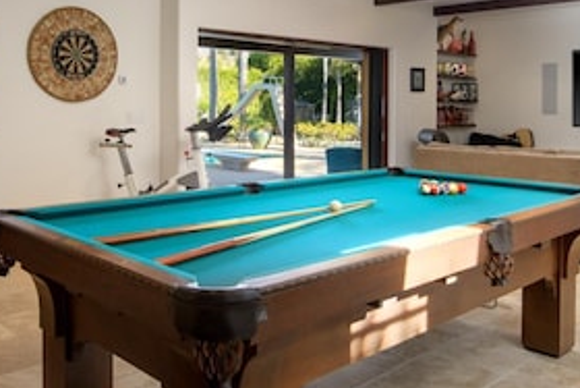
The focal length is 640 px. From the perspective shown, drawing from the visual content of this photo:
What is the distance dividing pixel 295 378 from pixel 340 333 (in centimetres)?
21

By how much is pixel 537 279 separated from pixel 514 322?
2.76ft

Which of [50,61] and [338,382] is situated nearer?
[338,382]

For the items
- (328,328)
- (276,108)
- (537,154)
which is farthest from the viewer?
(276,108)

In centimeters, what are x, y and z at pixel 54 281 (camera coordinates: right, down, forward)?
(-82, 29, 227)

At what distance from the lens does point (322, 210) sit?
2.98 metres

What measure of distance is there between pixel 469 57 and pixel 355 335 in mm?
8436

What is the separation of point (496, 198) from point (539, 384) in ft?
2.95

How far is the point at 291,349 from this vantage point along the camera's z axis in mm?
1874

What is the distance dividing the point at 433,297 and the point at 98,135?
4.03m

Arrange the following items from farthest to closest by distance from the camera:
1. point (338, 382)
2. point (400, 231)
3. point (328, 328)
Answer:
1. point (338, 382)
2. point (400, 231)
3. point (328, 328)

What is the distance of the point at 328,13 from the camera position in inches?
294

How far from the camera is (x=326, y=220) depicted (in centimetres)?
278

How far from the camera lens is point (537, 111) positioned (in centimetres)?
913

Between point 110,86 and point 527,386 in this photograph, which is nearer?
point 527,386

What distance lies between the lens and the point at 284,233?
254 centimetres

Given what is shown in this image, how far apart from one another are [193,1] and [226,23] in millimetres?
484

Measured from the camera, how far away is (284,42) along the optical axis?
7.29 meters

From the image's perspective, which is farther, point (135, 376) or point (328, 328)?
point (135, 376)

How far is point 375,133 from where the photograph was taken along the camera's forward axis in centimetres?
855

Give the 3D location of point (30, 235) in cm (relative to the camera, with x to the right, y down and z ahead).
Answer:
(-91, 14, 225)

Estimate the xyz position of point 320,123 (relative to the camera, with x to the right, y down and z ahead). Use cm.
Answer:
(37, -91, 803)

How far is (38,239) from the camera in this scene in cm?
219
